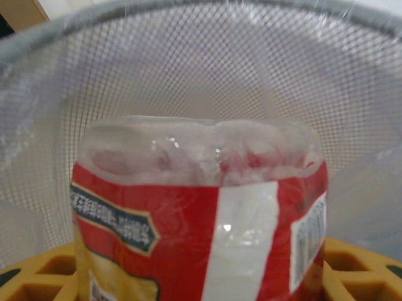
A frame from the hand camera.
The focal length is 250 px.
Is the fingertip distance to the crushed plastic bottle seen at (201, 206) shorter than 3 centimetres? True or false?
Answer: False
